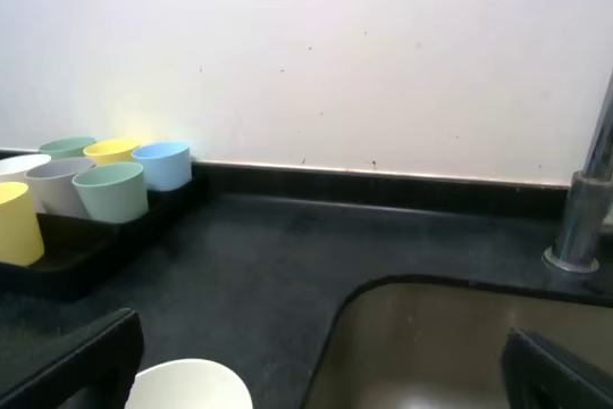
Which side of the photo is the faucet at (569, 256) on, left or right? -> right
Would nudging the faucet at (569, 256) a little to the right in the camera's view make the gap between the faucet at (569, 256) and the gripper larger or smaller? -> larger
